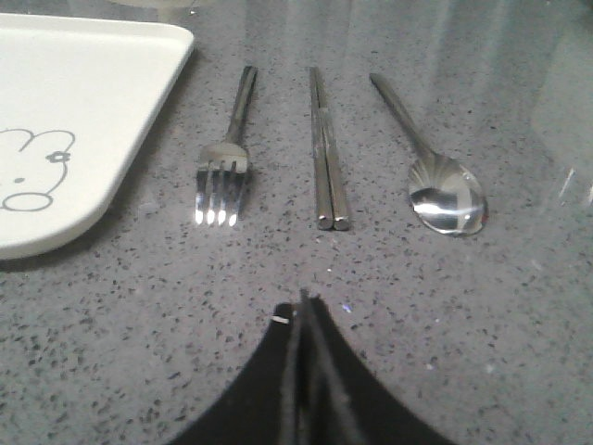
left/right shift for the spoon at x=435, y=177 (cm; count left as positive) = -6.9
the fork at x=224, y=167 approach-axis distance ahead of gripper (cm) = 11.3
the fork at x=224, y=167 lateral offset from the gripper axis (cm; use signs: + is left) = 3.7
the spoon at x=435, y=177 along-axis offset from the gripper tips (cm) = 12.7
